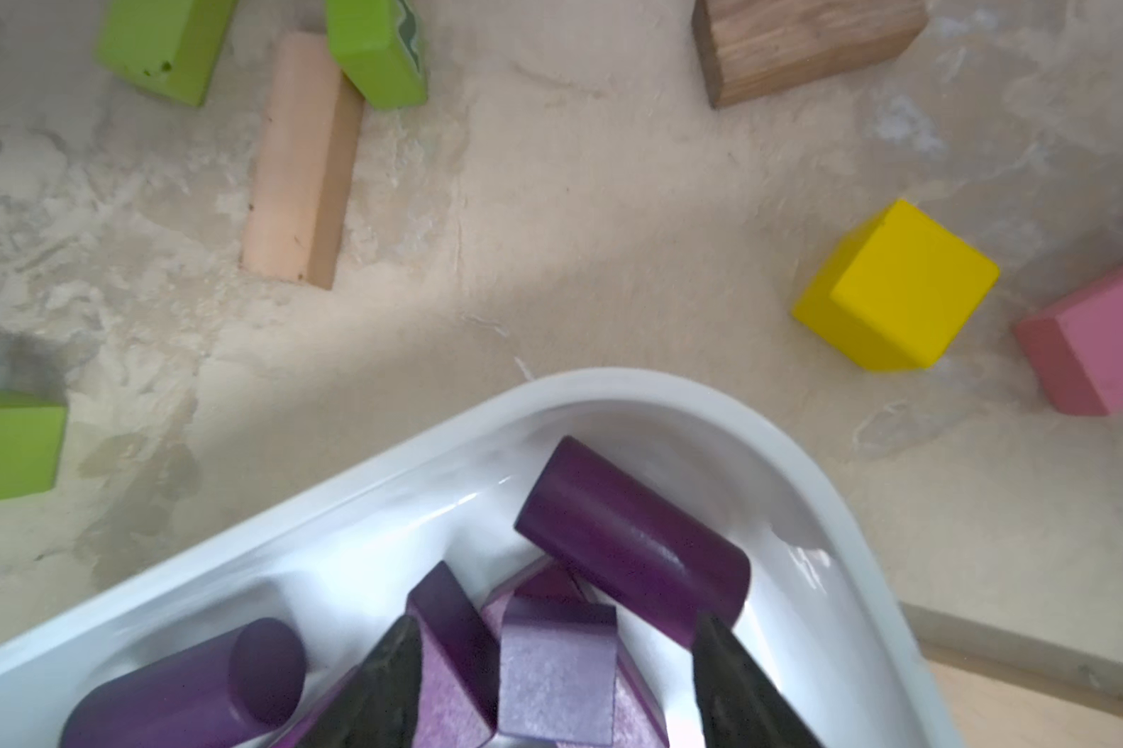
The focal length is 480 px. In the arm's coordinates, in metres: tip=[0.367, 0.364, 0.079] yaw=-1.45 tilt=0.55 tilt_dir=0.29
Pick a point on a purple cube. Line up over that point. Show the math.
Purple cube: pixel (557, 680)
Spot straight below the gripper: (577, 582)
Gap right in the image ~ -0.005 m
Gap up in the image ~ -0.023 m
Image right, in the arm's axes = (cos(yaw), sin(yaw)) = (cos(-1.45), sin(-1.45)) = (0.121, -0.993)
Image up, in the arm's axes = (-sin(yaw), cos(yaw)) = (0.993, 0.121)
Move = gap right * image right + gap up * image up = -0.005 * (0.121, -0.993) + (-0.023) * (0.993, 0.121) = (-0.023, 0.002) m
New position = tip + move = (0.367, 0.364) + (-0.023, 0.002) = (0.344, 0.366) m
Length of the move = sqrt((-0.023)**2 + 0.002**2) = 0.023 m
Lined up already (within 0.02 m)? 0.023 >= 0.02, so no
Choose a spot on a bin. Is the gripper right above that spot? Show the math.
Bin: pixel (836, 518)
Spot straight below the gripper: (577, 582)
Gap right in the image ~ 0.051 m
Gap up in the image ~ 0.027 m
Image right, in the arm's axes = (cos(yaw), sin(yaw)) = (cos(-1.45), sin(-1.45)) = (0.121, -0.993)
Image up, in the arm's axes = (-sin(yaw), cos(yaw)) = (0.993, 0.121)
Move = gap right * image right + gap up * image up = 0.051 * (0.121, -0.993) + 0.027 * (0.993, 0.121) = (0.033, -0.047) m
New position = tip + move = (0.367, 0.364) + (0.033, -0.047) = (0.400, 0.317) m
Length of the move = sqrt(0.033**2 + (-0.047)**2) = 0.057 m
Lined up (within 0.02 m)? 0.057 >= 0.02, so no
